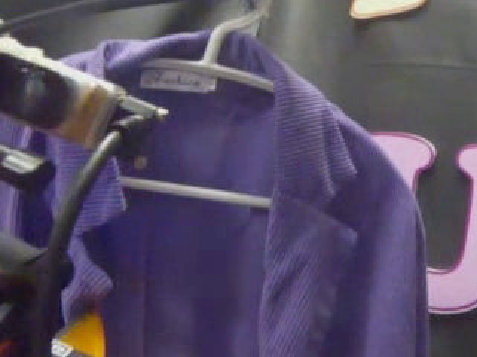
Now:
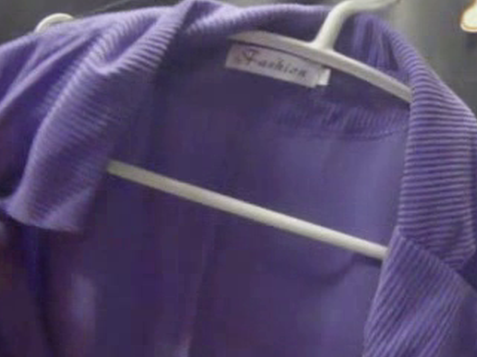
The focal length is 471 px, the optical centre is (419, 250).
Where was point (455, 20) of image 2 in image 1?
[346, 8]
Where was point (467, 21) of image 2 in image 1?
[356, 9]
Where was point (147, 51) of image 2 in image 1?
moved
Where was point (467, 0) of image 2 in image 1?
out of view
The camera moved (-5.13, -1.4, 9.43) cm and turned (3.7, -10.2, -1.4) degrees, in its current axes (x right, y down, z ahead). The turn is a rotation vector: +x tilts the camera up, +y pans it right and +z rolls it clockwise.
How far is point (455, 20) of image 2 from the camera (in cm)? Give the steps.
Same point in image 1: (346, 8)
Lens distortion: too large to triangulate
Estimated depth: about 77.5 cm
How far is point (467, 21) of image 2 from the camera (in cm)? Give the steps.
Same point in image 1: (356, 9)
Lens distortion: too large to triangulate
Estimated depth: about 75.6 cm
